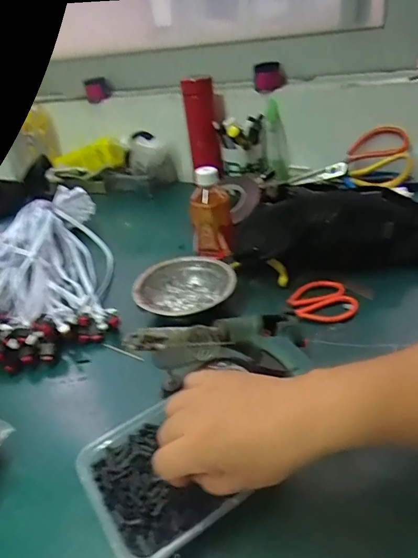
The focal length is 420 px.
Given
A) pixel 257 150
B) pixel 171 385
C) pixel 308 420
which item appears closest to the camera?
pixel 308 420

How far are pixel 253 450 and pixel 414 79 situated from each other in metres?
0.544

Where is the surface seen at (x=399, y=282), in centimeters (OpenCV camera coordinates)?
(24.0, 0.4, 52.7)

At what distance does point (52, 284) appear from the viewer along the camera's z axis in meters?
0.561

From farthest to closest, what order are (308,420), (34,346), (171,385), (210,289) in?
(210,289) > (34,346) > (171,385) > (308,420)

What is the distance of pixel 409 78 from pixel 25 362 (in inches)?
24.05

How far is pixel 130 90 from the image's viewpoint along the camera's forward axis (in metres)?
0.838

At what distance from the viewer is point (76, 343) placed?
19.85 inches

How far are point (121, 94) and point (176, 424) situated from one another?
75.3cm

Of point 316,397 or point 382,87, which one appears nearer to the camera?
point 316,397

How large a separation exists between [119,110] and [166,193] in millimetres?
204

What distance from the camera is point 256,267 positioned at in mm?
566

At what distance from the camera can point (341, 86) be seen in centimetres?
66.3

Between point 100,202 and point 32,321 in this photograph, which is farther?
point 100,202

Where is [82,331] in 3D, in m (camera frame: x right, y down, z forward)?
(-0.153, 0.064, 0.506)

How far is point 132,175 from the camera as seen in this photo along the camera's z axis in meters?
0.866

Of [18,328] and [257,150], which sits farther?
[257,150]

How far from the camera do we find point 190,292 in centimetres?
54.4

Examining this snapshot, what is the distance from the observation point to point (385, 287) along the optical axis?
52.3cm

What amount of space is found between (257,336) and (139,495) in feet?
0.568

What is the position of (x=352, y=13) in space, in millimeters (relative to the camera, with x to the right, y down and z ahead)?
(245, -452, 713)

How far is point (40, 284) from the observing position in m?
0.565

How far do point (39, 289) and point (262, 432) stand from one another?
407 mm
